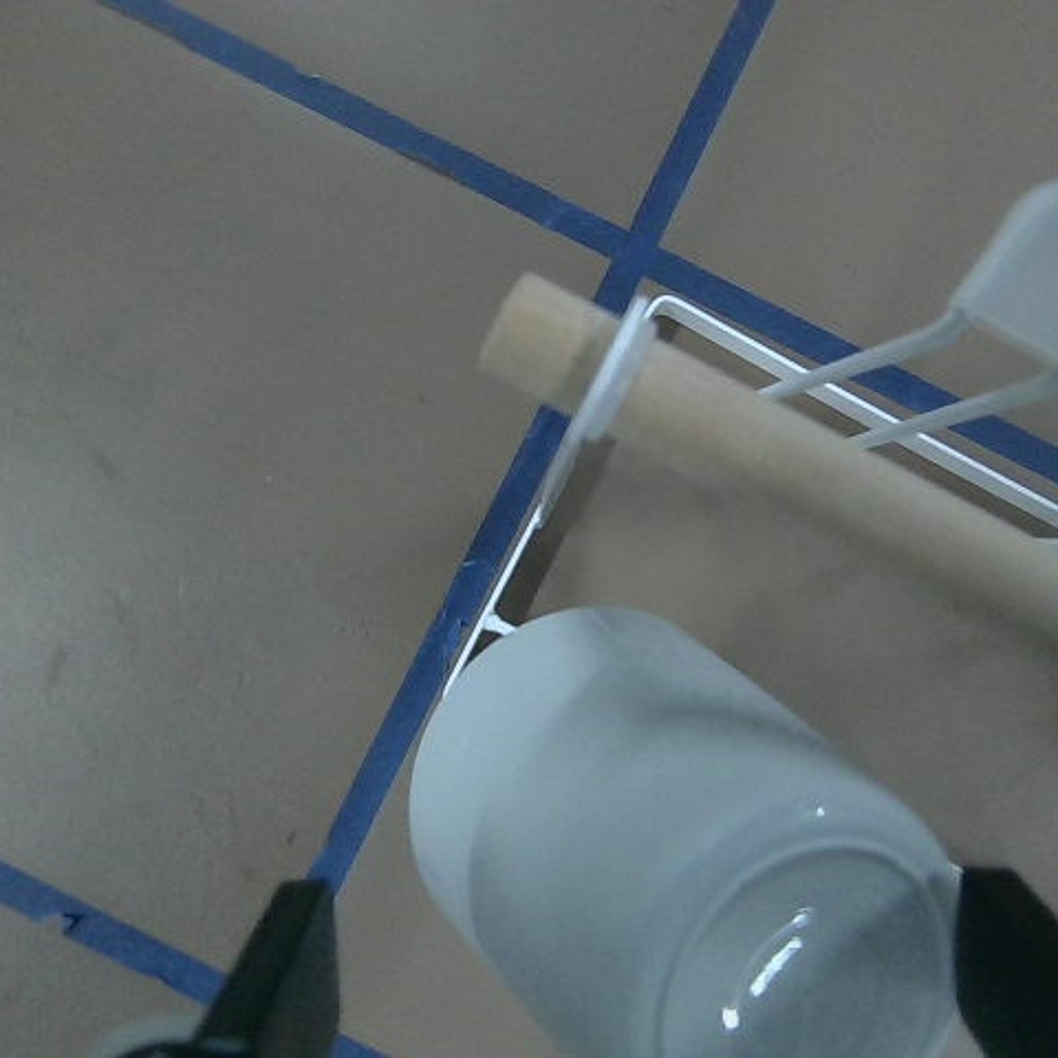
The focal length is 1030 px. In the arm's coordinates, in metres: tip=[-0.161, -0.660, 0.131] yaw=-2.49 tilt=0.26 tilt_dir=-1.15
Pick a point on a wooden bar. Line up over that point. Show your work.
Wooden bar: pixel (891, 497)
Spot straight below the gripper: (639, 897)
Error right in the image ≈ 0.025 m
Error up in the image ≈ 0.054 m
Image right, in the arm's axes = (cos(yaw), sin(yaw)) = (cos(-2.49), sin(-2.49)) = (-0.795, -0.606)
Image up, in the arm's axes = (-sin(yaw), cos(yaw)) = (0.606, -0.795)
Move = error right × image right + error up × image up = 0.025 × (-0.795, -0.606) + 0.054 × (0.606, -0.795) = (0.013, -0.058) m
Goal = tip + move = (-0.161, -0.660) + (0.013, -0.058) = (-0.148, -0.718) m
Length of the move = √(0.013² + (-0.058)²) = 0.059 m
Already lined up (within 0.02 m)? 0.059 ≥ 0.02, so no
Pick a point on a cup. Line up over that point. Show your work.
Cup: pixel (671, 860)
Spot straight below the gripper: (639, 897)
Error right in the image ≈ 0.001 m
Error up in the image ≈ 0.010 m
Image right, in the arm's axes = (cos(yaw), sin(yaw)) = (cos(-2.49), sin(-2.49)) = (-0.795, -0.606)
Image up, in the arm's axes = (-sin(yaw), cos(yaw)) = (0.606, -0.795)
Move = error right × image right + error up × image up = 0.001 × (-0.795, -0.606) + 0.010 × (0.606, -0.795) = (0.005, -0.009) m
Goal = tip + move = (-0.161, -0.660) + (0.005, -0.009) = (-0.156, -0.669) m
Length of the move = √(0.005² + (-0.009)²) = 0.010 m
Already lined up (within 0.02 m)? 0.010 < 0.02, so yes
